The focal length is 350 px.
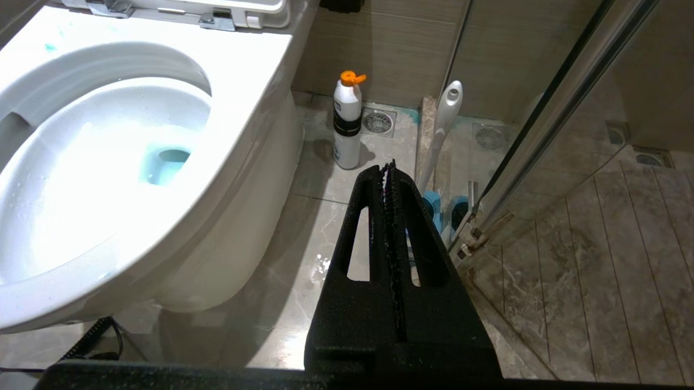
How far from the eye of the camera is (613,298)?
0.759 m

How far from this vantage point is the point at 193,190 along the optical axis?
390mm

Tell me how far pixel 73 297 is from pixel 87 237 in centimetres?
22.9

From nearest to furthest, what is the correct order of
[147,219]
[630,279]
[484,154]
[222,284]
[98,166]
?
1. [147,219]
2. [484,154]
3. [98,166]
4. [222,284]
5. [630,279]

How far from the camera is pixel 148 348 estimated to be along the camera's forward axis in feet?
2.230

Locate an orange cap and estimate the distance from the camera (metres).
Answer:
(349,77), 0.716 metres

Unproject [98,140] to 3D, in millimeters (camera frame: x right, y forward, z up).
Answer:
(-414, 576, 90)

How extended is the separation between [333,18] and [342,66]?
0.450 ft

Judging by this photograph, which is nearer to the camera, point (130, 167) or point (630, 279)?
point (130, 167)

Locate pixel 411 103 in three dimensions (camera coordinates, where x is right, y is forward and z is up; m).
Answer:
(0.189, 1.040, 0.272)

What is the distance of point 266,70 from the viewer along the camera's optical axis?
1.643 ft

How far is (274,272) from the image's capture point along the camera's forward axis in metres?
0.766

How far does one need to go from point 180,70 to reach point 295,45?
18.6 cm

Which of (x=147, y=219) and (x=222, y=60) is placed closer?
(x=147, y=219)

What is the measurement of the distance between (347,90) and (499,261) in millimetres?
503

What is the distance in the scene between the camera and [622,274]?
2.595ft

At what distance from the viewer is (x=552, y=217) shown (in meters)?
0.851

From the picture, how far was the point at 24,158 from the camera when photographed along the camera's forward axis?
1.608 ft
